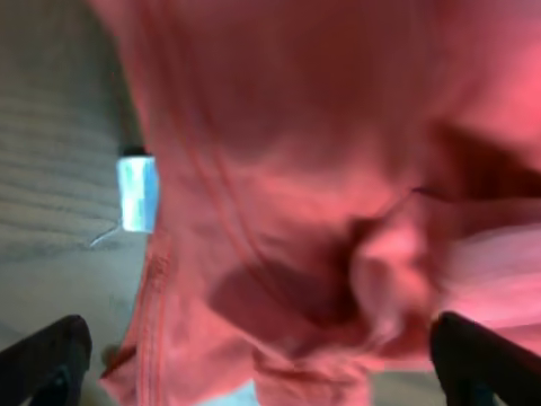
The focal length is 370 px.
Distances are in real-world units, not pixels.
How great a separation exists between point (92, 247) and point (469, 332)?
14.0 centimetres

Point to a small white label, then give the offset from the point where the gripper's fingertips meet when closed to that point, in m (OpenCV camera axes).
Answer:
[136, 195], offset (-0.051, -0.037, 0.052)

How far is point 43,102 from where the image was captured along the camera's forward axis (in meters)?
0.131

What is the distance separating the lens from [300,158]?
0.131 meters

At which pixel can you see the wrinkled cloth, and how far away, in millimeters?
[348,203], 137 millimeters

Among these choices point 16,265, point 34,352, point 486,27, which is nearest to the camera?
point 34,352

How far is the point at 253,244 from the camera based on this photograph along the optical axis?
0.471 ft

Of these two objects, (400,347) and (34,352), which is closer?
(34,352)

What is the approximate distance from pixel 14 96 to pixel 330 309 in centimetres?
14.3

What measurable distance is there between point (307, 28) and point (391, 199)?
2.66 inches

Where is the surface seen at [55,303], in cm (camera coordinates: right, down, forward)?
(-9.6, 4.5, 16.0)

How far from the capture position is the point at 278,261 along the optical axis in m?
0.146

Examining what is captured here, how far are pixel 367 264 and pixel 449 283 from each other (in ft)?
0.091

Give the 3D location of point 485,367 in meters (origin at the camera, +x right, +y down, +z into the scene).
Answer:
(0.044, 0.033, 0.075)

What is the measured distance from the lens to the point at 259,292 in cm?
14.5

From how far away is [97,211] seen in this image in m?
0.148

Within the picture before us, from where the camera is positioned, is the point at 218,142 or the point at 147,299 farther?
the point at 147,299

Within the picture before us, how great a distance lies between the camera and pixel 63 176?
0.142m

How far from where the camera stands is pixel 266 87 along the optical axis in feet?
0.424
